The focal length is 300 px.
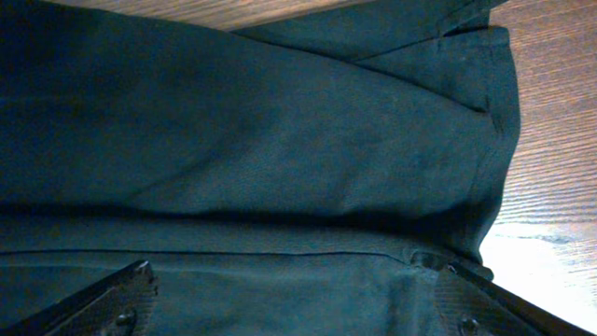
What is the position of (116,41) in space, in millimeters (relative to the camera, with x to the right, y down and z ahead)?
(-122, -85, 204)

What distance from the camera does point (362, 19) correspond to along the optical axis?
19.5 centimetres

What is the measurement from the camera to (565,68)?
194 mm

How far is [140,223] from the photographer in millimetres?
208

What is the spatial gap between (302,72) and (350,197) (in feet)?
0.29

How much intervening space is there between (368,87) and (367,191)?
2.74 inches

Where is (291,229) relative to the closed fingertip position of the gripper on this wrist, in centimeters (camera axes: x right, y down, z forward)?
(-0.3, 0.7, 11.0)

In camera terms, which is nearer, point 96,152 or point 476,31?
point 476,31

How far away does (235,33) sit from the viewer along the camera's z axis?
7.91 inches

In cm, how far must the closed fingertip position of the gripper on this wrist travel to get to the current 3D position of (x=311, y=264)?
11.6

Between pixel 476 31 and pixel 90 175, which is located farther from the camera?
pixel 90 175

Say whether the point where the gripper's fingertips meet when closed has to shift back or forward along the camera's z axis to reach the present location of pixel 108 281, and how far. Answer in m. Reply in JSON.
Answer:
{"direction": "back", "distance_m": 0.020}

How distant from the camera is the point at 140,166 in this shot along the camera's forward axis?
0.692 feet

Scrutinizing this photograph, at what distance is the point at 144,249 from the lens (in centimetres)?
20.8

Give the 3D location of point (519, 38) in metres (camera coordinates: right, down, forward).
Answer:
(0.144, -0.083, 0.194)

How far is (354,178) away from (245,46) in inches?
4.50

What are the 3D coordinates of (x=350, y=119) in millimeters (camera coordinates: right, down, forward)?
(36, -32, 202)

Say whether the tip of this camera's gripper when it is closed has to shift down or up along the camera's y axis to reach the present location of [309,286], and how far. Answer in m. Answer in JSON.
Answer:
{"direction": "down", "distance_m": 0.048}

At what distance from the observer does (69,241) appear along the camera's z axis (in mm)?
204

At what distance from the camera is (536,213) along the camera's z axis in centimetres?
20.3

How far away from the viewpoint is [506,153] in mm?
198

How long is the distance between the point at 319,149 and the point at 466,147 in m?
0.10

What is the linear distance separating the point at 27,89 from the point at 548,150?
358 millimetres

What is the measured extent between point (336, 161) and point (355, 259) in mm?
68
